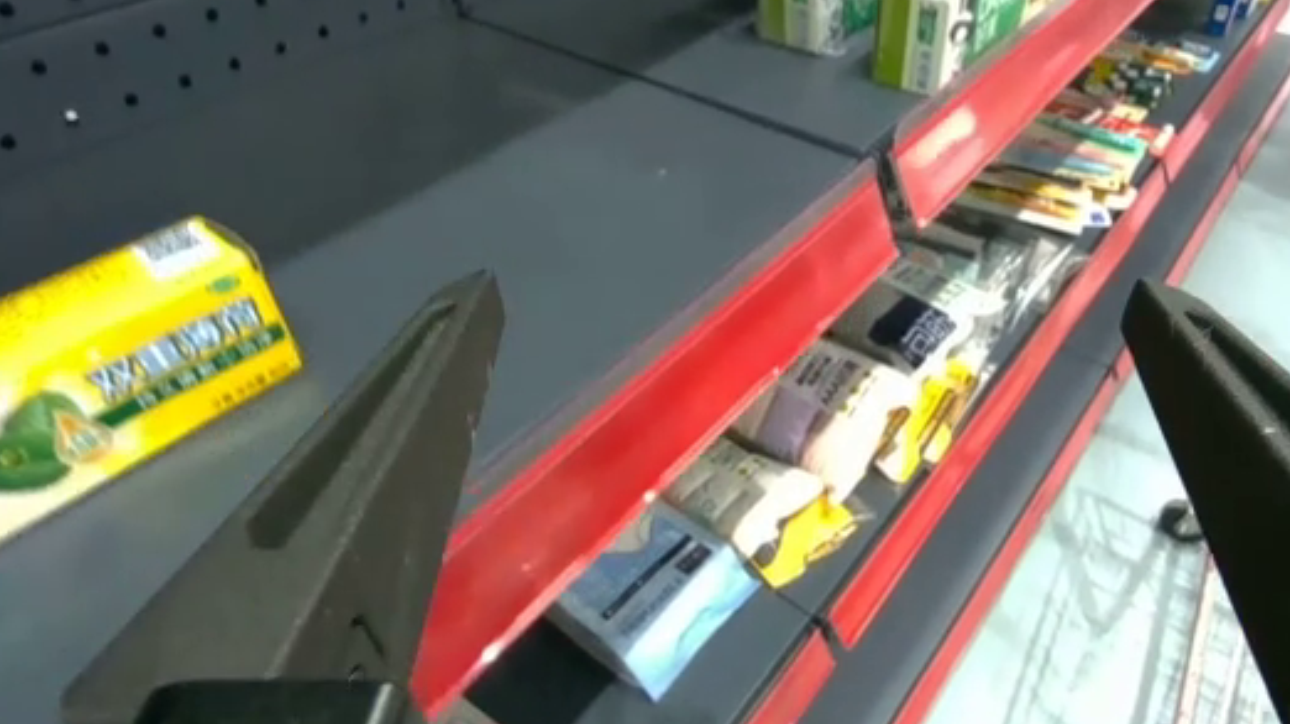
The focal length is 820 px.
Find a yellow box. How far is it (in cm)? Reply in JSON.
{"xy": [129, 364], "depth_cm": 23.4}
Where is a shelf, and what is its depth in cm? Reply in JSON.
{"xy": [638, 203], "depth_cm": 33.6}
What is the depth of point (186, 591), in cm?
7.8
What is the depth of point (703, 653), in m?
0.628
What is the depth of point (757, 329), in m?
0.306
